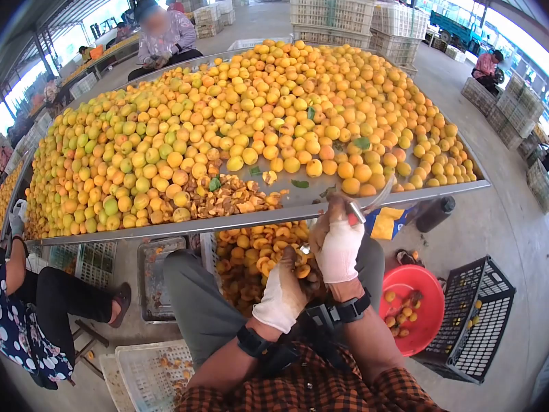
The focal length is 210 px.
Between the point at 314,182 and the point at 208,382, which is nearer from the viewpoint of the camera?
the point at 208,382

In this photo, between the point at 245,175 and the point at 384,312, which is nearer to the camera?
the point at 245,175

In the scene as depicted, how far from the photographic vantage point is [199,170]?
54.1cm

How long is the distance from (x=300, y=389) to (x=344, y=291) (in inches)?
6.51

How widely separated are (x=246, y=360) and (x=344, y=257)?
215 millimetres

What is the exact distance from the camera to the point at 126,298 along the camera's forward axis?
29.07 inches

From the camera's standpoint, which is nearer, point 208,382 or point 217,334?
point 208,382

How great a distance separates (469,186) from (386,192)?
0.492 metres

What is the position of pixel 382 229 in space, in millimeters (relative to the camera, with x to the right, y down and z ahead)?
(470, 103, 832)

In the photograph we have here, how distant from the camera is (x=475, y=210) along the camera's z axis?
91.8cm

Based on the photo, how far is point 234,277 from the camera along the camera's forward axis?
672mm

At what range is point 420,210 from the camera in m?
0.821

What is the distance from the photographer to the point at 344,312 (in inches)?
10.86

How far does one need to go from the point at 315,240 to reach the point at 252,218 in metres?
0.174

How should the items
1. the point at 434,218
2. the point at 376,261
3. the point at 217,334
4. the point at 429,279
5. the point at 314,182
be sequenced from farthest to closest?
the point at 434,218, the point at 429,279, the point at 314,182, the point at 376,261, the point at 217,334

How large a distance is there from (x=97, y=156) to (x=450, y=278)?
5.271 feet

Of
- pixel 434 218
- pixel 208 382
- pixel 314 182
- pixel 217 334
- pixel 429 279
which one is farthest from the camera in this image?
pixel 434 218

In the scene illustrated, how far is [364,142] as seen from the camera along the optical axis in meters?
0.555

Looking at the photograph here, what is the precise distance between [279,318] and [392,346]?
0.631 ft

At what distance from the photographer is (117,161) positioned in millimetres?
486

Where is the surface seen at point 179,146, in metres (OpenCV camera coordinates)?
(-0.276, -0.173, 0.552)

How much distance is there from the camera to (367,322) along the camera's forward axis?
0.259 meters

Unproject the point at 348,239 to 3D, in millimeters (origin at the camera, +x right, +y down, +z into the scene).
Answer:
(104, 47, 280)
